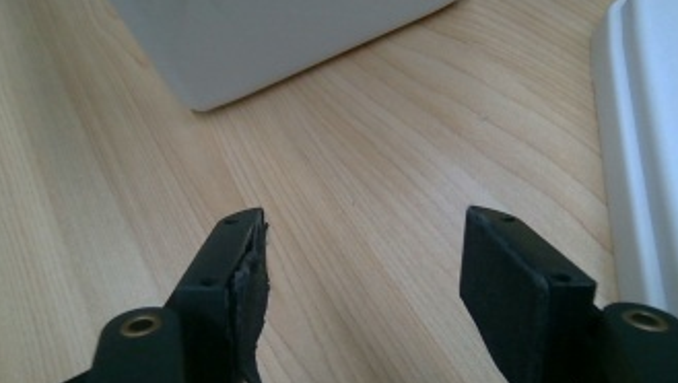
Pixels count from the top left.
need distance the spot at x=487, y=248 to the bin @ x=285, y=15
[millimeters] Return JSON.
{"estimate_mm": 134}
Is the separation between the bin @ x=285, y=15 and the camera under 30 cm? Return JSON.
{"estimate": true}
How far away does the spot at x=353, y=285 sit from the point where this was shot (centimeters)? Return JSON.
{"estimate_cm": 16.3}
